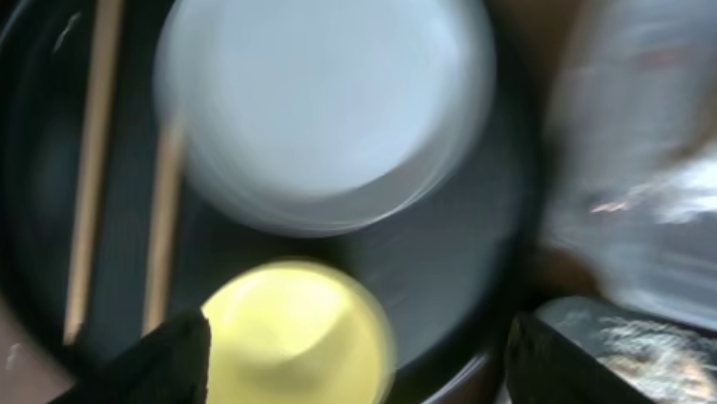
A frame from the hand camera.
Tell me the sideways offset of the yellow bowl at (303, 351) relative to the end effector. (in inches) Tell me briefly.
My estimate is 1.3 in to the left.
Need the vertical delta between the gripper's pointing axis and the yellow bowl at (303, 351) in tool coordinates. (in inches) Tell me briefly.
That's 6.8 in down, gripper frame.
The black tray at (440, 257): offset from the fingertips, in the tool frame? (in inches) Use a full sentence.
The gripper should go 2.3 in to the right, 5.2 in down and 8.1 in forward.
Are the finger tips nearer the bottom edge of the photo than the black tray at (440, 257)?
Yes.
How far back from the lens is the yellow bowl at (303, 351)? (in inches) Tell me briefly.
12.3 in.
